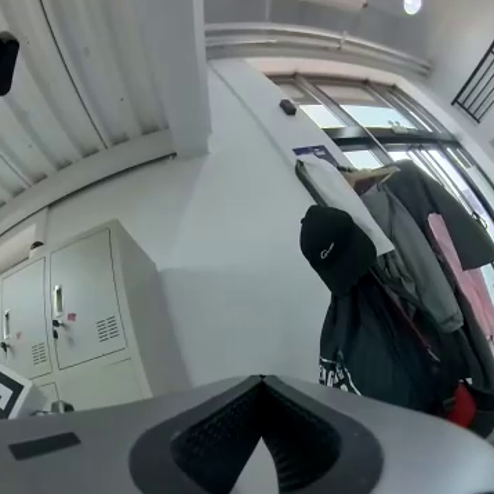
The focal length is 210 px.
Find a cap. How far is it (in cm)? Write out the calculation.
Pixel: (334, 246)
Endpoints: (312, 264), (357, 225)
Span in pixels = √((357 - 312)² + (264 - 225)²) = 60 px
Actual span ≈ 15.2 cm
Distance from the camera = focal length × actual span / span in pixels = 210 × 15.2 / 60 = 53.2 cm
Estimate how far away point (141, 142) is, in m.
1.268
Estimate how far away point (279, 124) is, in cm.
160.7
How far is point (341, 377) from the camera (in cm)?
41.9
